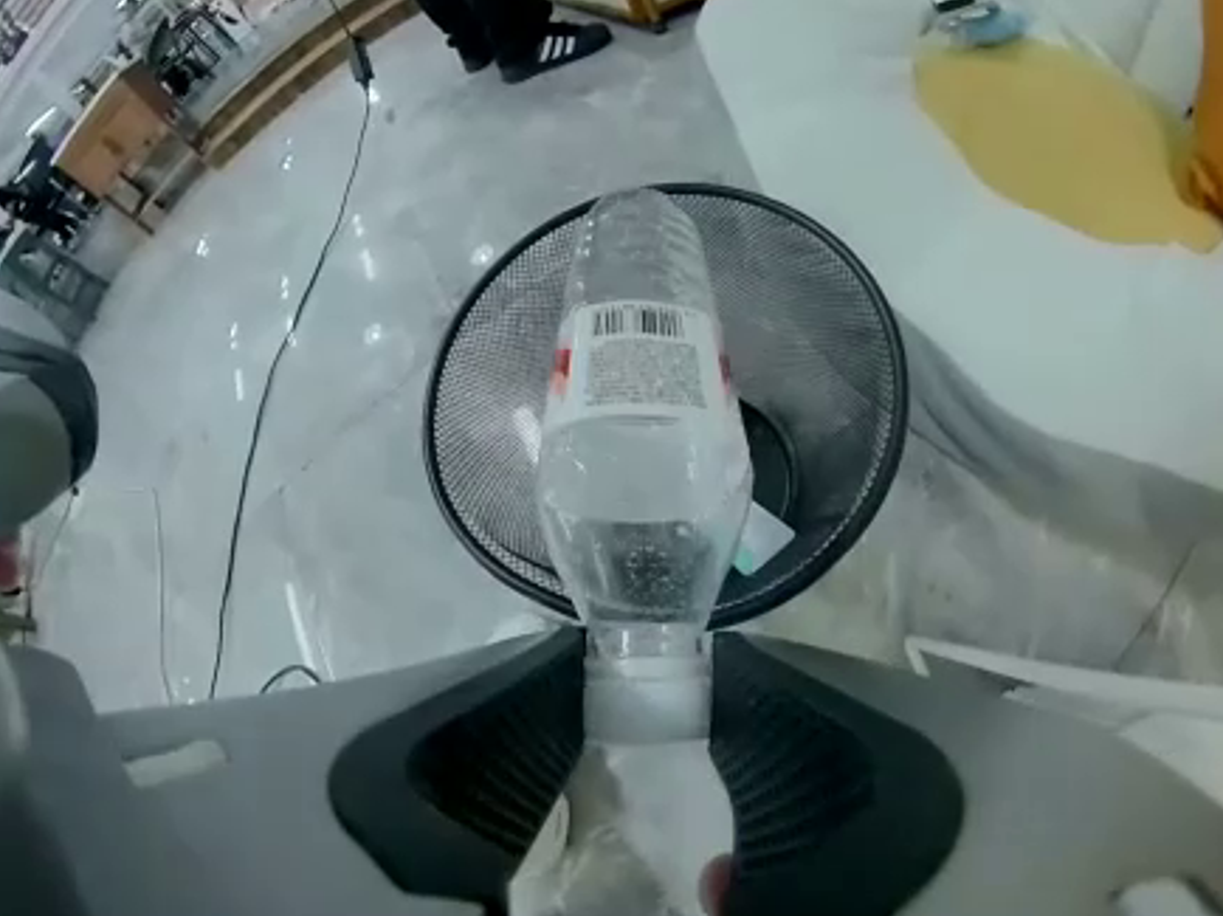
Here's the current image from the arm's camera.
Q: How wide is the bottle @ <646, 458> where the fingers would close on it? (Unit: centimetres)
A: 5.9 centimetres
